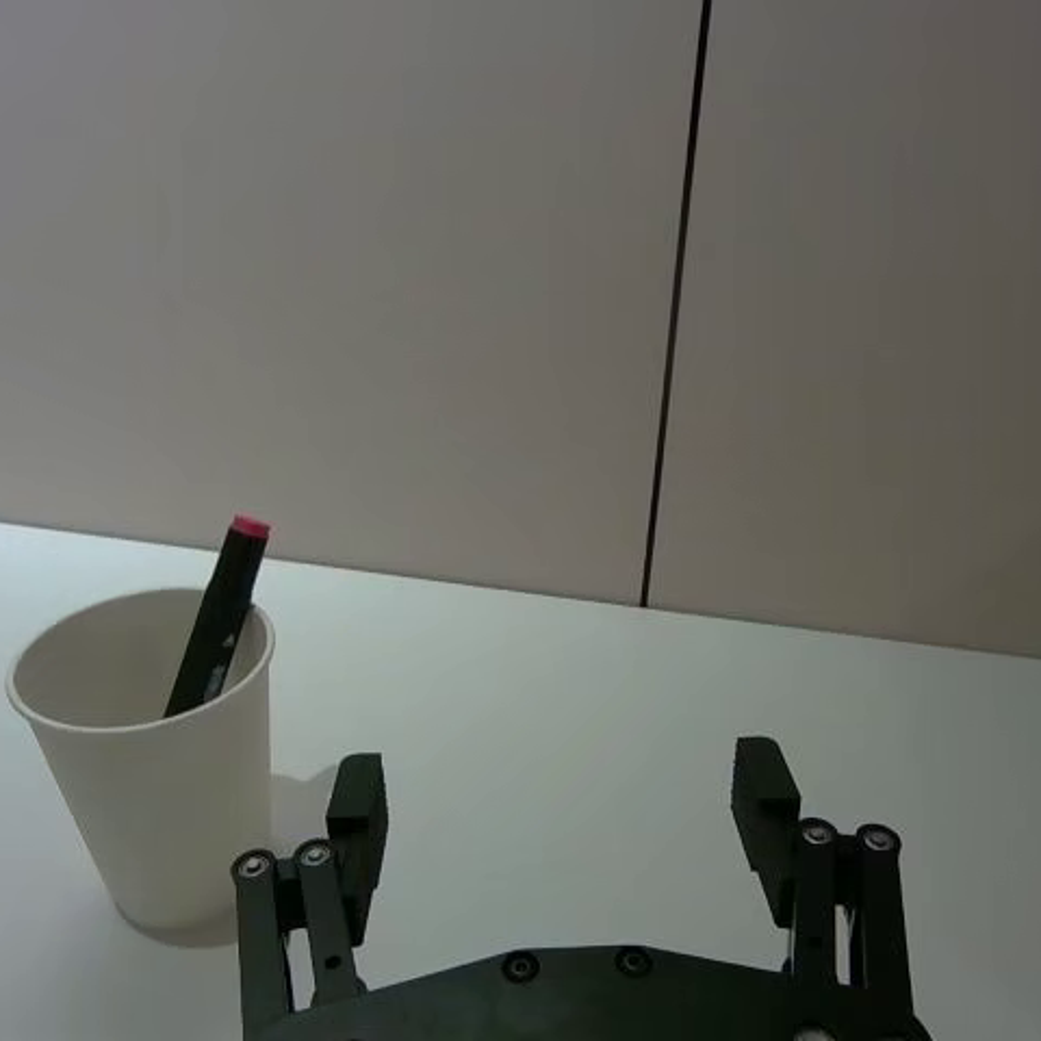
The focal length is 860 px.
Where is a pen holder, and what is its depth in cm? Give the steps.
Pixel: (168, 797)
Edges: (67, 806), (267, 702)
Size in the image = sqrt((267 - 67)**2 + (806 - 702)**2) = 225 px
Real size ~ 7.7 cm
Distance from the camera = focal length * real size / size in the image = 860 * 7.7 / 225 = 29.4 cm
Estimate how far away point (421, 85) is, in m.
0.436
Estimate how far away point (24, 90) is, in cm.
47.0
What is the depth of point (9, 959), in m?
0.330
